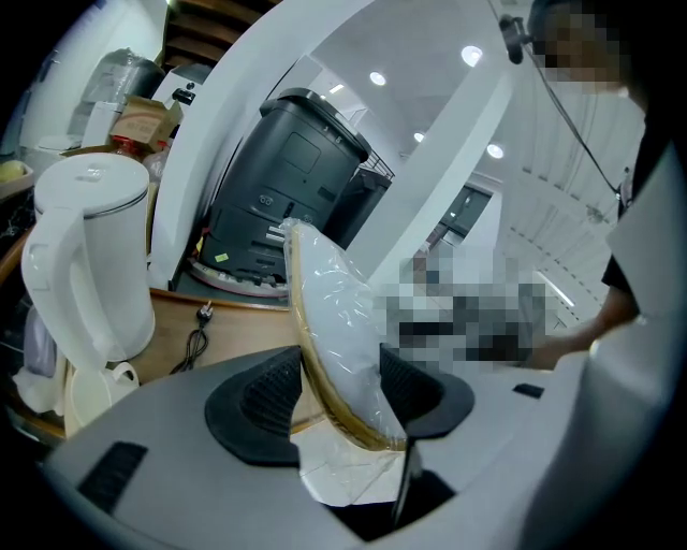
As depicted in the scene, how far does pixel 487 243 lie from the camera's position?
13.146 ft

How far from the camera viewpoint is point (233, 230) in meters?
0.632

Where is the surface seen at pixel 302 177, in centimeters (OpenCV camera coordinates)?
(-17.6, -41.4, 65.0)

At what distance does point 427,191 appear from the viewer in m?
0.613

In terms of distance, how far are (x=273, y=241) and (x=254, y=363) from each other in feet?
2.548

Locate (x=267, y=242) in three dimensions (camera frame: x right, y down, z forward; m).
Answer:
(-0.362, -0.140, 0.742)

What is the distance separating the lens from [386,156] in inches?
204.84

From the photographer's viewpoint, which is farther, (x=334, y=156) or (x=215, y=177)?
(x=215, y=177)

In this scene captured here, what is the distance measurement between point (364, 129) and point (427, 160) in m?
5.923

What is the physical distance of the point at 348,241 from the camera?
1.143 metres

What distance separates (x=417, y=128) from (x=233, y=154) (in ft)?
21.690

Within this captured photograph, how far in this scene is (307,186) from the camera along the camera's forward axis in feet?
2.251

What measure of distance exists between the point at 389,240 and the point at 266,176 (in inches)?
23.43

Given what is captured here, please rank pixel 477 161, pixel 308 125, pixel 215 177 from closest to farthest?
1. pixel 308 125
2. pixel 477 161
3. pixel 215 177

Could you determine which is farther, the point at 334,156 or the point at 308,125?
the point at 334,156

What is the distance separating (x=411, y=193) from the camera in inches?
26.29

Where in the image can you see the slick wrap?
(348, 479)

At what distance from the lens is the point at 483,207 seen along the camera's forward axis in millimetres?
4482
